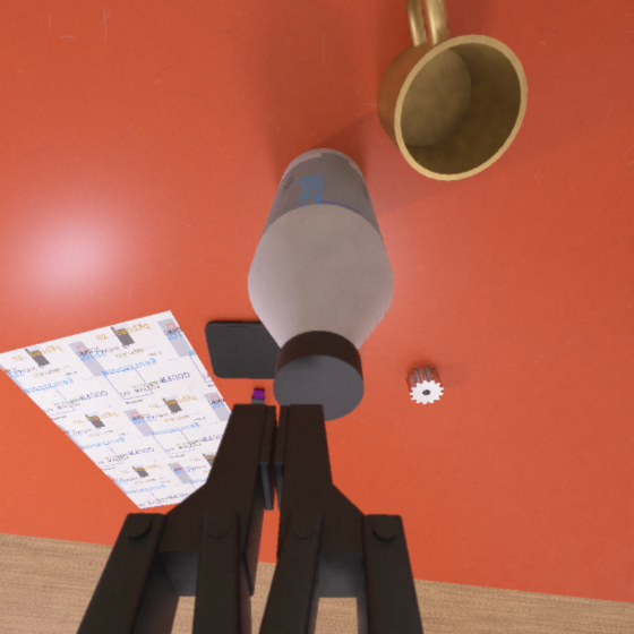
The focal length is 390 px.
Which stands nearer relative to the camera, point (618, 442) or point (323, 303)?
point (323, 303)

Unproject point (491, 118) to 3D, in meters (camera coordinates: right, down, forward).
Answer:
(0.102, -0.115, 0.226)

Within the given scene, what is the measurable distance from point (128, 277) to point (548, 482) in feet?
1.83

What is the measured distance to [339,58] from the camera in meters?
0.25

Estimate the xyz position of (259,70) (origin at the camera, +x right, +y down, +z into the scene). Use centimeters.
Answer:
(-3.8, -16.4, 25.8)

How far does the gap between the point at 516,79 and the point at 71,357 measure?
44.0 cm

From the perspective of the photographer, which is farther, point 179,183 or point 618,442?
point 618,442

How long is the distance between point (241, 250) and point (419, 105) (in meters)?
0.17

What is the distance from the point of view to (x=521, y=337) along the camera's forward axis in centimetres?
37.7

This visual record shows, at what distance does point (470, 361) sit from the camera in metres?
0.40

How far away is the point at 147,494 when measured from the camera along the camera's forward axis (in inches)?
21.31

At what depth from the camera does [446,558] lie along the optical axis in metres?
0.63

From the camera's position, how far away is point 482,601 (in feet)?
7.09

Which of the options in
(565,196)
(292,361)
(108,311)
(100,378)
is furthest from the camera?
(100,378)

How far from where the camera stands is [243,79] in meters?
0.26

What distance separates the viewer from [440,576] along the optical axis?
2.183ft

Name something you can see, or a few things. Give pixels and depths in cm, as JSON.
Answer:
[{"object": "gear", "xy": [423, 384], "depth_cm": 38.4}, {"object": "plug", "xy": [258, 396], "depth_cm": 42.1}, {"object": "mug", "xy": [451, 96], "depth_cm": 26.1}, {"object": "bottle", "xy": [320, 281], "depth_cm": 14.6}]

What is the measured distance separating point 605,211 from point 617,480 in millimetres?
390
